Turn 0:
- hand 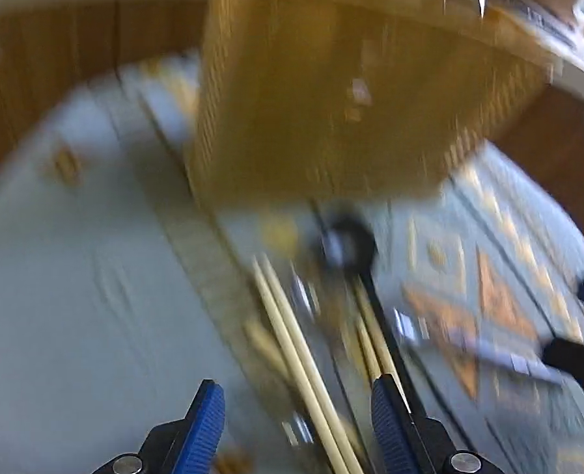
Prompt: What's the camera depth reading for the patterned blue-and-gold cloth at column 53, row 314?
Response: 0.174 m.

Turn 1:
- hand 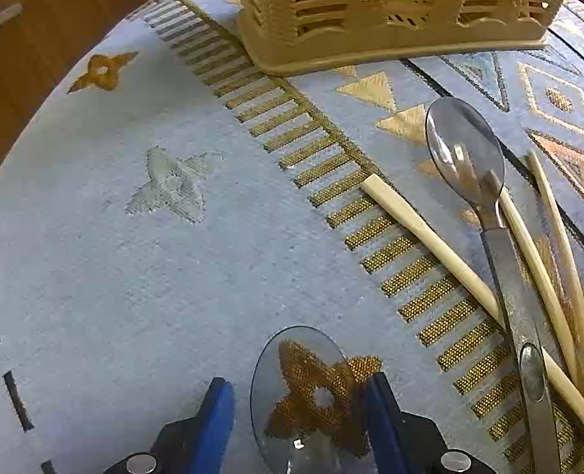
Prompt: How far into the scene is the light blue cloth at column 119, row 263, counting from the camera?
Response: 0.147 m.

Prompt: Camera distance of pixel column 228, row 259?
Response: 0.145 m.

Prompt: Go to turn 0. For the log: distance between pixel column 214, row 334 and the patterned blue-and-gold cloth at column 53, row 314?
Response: 0.085 m.

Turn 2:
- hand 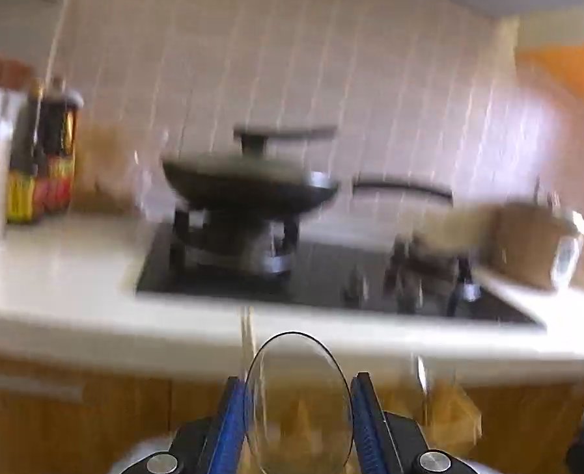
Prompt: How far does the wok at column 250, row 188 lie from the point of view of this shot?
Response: 0.572 m.

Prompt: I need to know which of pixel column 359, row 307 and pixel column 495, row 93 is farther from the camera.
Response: Pixel column 495, row 93.

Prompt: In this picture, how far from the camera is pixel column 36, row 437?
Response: 0.392 m.

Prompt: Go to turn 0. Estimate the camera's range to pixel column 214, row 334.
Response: 0.193 m.

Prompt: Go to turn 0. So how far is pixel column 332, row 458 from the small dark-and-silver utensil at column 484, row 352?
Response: 0.128 m.

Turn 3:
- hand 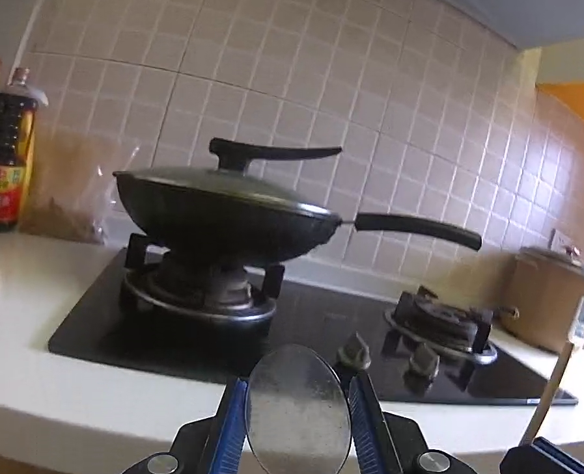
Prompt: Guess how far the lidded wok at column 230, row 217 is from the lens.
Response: 0.424 m.

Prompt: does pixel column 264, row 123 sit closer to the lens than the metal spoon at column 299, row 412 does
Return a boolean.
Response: False

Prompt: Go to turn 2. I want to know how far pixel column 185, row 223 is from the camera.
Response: 0.692 m.

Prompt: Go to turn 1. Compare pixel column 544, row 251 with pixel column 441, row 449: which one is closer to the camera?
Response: Pixel column 441, row 449.

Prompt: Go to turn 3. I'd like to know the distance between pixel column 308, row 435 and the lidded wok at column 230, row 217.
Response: 0.332 m.

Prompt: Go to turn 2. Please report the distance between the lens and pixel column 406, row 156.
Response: 1.042 m.

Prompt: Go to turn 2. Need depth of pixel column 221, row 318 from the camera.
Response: 0.449 m.

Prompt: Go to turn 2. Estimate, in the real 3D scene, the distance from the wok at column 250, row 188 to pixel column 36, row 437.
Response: 0.457 m.

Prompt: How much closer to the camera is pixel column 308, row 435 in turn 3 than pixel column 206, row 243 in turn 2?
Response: 0.565 m.

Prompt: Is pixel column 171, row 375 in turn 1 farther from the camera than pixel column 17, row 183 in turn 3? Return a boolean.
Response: False

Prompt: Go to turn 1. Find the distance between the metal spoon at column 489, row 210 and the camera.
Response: 0.144 m.

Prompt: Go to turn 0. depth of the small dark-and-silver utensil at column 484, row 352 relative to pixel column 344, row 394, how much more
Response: 0.039 m.

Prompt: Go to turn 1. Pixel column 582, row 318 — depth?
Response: 0.124 m.

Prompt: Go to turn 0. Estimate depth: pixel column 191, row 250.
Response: 0.214 m.

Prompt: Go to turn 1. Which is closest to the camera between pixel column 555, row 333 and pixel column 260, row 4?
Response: Pixel column 555, row 333.

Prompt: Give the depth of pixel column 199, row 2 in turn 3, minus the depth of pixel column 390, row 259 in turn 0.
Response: 0.474 m.

